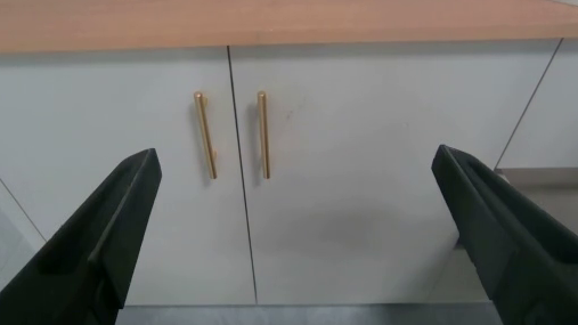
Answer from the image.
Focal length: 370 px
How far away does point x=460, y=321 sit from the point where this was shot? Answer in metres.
0.935 m
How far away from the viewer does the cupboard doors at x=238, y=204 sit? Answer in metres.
0.611 m
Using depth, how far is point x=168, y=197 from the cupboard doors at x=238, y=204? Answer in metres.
0.115 m
